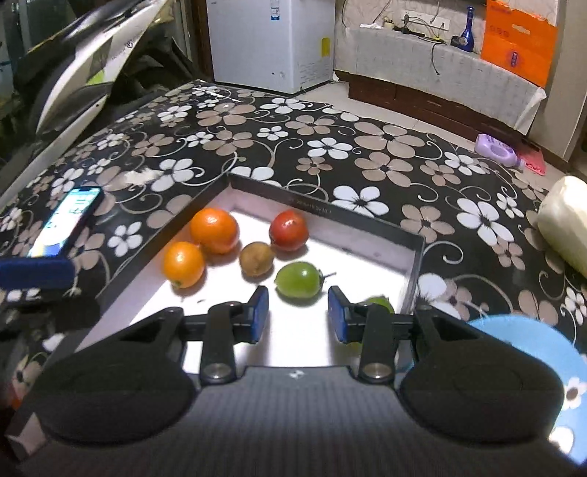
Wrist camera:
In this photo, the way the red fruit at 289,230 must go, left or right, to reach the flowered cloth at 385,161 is right.
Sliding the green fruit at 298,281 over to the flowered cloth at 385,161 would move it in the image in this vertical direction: up.
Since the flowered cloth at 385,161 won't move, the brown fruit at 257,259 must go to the right in the image to meet it.
